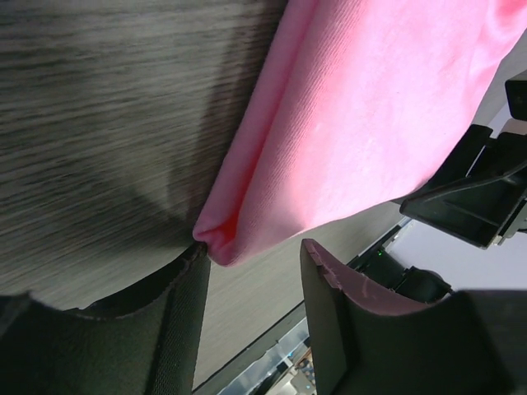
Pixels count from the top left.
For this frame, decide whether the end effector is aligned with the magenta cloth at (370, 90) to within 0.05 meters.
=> Nope
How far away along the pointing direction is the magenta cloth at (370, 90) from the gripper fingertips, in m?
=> Only counting the approach direction, the magenta cloth at (370, 90) is forward of the fingertip plane by 0.03 meters.
